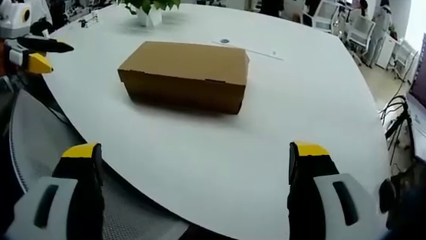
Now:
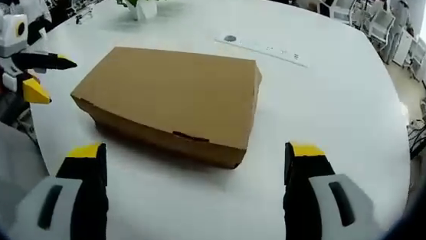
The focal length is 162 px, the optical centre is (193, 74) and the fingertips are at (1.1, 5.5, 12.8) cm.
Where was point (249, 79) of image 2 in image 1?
[241, 56]
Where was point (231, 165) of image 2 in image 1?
[234, 109]
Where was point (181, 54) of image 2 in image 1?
[194, 45]
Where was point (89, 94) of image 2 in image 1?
[134, 67]
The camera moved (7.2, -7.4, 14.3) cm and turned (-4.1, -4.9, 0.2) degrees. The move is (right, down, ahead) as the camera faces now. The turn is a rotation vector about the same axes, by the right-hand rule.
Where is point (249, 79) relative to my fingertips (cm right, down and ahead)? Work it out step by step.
Same point in image 1: (241, 56)
Lens distortion: small
Without the rotation = (241, 56) rotated by (4.1, 4.9, -0.2) degrees = (257, 43)
Shift in y = 43 - 79 = -36 px
Pixels from centre = 43 - 74 = -31 px
Depth = (focal length × move down - pixels from centre × move ahead) / shift = (162 × (-7.4) - (-31) × 14.3) / (-36) = (-1198.8 - (-443.3)) / (-36) = -755.5 / (-36) = 21.0 cm
Right of the camera ≈ 7.5 cm
Down from the camera ≈ 0.6 cm
From the fingertips = (right, down, depth) - fingertips = (7.5, 0.6, 21.0) - (1.1, 5.5, 12.8) = (6.4, -4.9, 8.2) cm
Would closing now pinch that exact spot? no
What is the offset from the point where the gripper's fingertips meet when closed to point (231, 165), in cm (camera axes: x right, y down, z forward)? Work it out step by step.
Same point in image 1: (234, 109)
Lens distortion: too large to triangulate
Depth by eye ≈ 19.4 cm
Right of the camera ≈ 5.1 cm
Down from the camera ≈ 12.5 cm
From the fingertips = (right, down, depth) - fingertips = (5.1, 12.5, 19.4) - (1.1, 5.5, 12.8) = (4.0, 7.0, 6.6) cm
Would closing now pinch that exact spot? no
